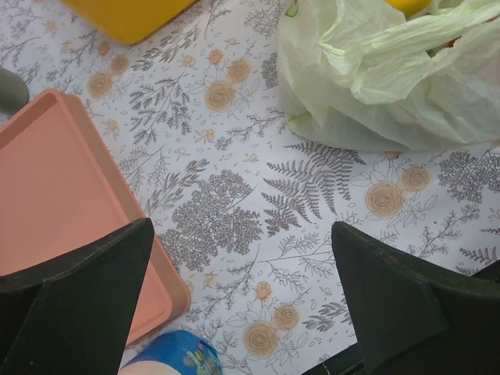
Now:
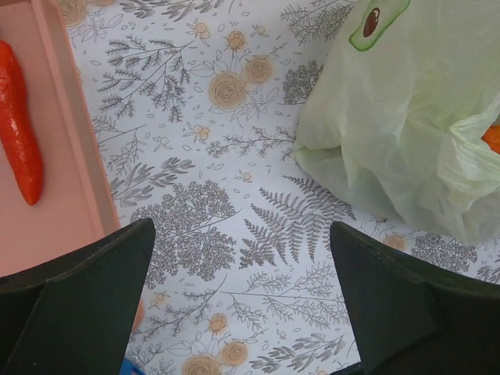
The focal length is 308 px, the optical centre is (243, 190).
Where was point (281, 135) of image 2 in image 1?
[272, 114]
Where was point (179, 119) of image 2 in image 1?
[189, 131]
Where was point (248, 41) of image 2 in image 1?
[225, 53]
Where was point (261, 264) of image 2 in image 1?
[287, 228]
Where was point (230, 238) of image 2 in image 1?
[254, 212]
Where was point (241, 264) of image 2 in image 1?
[269, 233]
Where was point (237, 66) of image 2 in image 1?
[222, 74]
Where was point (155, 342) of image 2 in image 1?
[214, 318]
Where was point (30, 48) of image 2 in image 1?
[82, 118]
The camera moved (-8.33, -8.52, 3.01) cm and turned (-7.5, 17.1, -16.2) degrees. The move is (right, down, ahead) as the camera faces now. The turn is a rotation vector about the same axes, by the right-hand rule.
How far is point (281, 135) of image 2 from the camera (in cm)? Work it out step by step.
Match in image 1: (272, 114)
Lens distortion: small
With the camera's turn undone = (272, 114) rotated by (7.5, -17.1, 16.2) degrees = (207, 68)
Disparity in x = 207 - 281 = -74 px
Pixels from centre = 207 - 243 = -36 px
Depth = (focal length * move right - pixels from centre * move ahead) / disparity = (308 * (-8.33) - (-36) * 3.01) / (-74) = (-2565.64 - (-108.36)) / (-74) = -2457.28 / (-74) = 33.2 cm
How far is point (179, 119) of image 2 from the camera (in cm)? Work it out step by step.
Match in image 1: (189, 131)
Lens distortion: small
With the camera's turn undone = (189, 131) rotated by (7.5, -17.1, 16.2) degrees = (111, 51)
Disparity in x = 111 - 179 = -68 px
Pixels from centre = 111 - 243 = -132 px
Depth = (focal length * move right - pixels from centre * move ahead) / disparity = (308 * (-8.33) - (-132) * 3.01) / (-68) = (-2565.64 - (-397.32)) / (-68) = -2168.32 / (-68) = 31.9 cm
